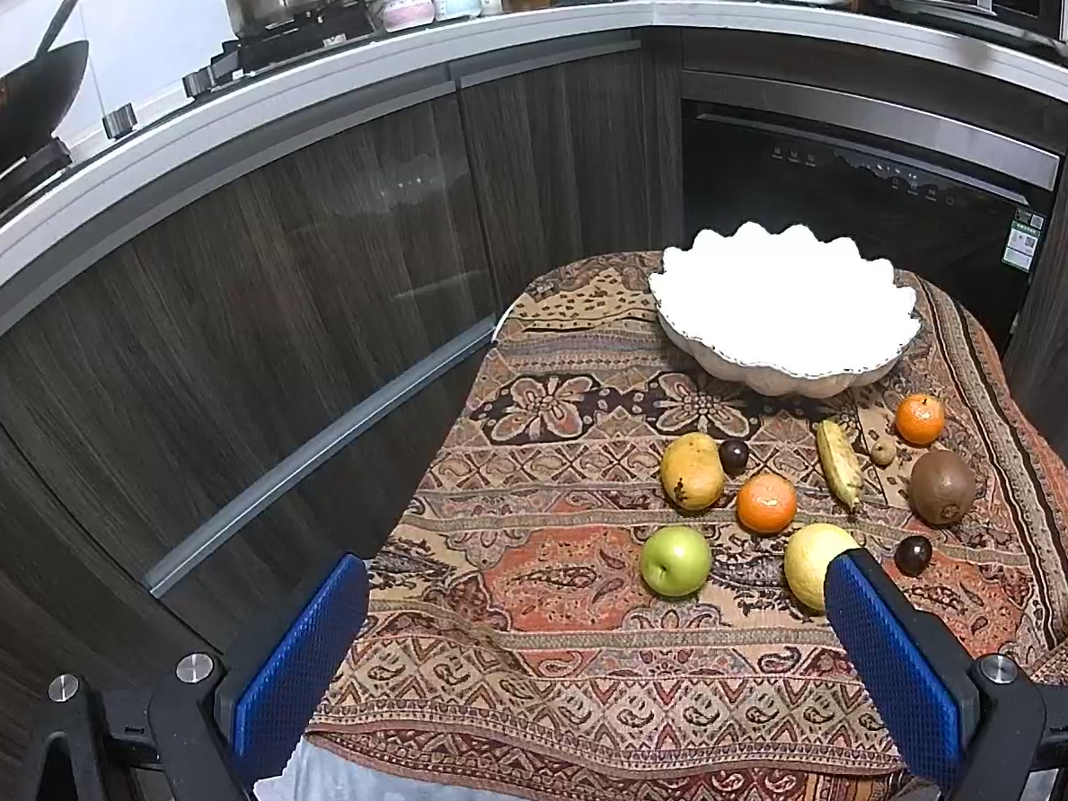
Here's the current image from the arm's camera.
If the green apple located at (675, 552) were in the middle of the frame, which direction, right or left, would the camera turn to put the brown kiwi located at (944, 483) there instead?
Right
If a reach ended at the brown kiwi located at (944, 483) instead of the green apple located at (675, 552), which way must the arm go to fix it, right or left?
Left
